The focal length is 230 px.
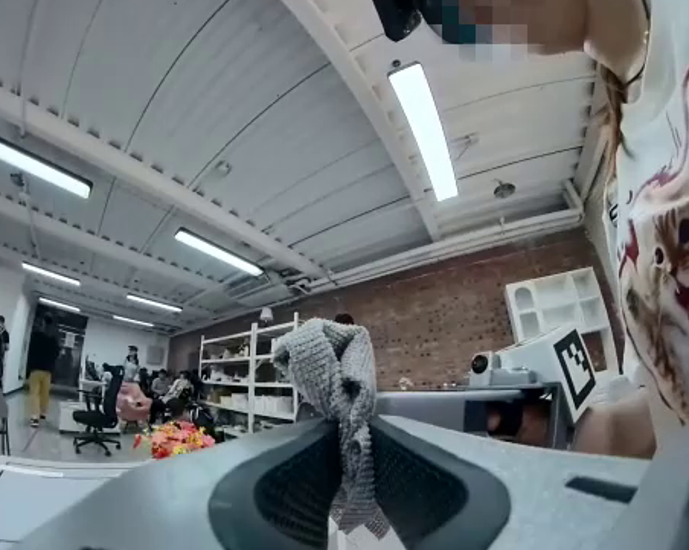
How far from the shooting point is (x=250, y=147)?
73.37 inches

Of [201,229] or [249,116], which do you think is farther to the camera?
[201,229]

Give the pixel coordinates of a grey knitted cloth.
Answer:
(336,374)

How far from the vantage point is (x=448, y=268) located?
9.592 ft

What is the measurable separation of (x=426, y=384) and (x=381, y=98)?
117.07 inches

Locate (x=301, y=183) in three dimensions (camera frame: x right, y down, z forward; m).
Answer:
(-0.447, -0.953, 2.314)

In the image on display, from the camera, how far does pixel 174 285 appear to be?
4.303 metres

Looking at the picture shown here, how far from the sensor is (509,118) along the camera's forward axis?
1531 mm

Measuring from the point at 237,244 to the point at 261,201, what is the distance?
3.413ft

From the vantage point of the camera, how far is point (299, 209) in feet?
8.732

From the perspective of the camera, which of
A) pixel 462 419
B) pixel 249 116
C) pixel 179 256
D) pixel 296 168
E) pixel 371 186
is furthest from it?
pixel 179 256

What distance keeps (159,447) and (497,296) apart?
3099 mm

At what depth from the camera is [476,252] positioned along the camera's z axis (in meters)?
2.790

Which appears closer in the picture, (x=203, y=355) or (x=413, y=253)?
(x=413, y=253)

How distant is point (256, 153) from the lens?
193.3 cm

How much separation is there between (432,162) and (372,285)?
6.978 feet

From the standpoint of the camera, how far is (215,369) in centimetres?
431.7

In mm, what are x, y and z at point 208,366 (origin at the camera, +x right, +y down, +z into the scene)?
(-3054, 1966, 4412)
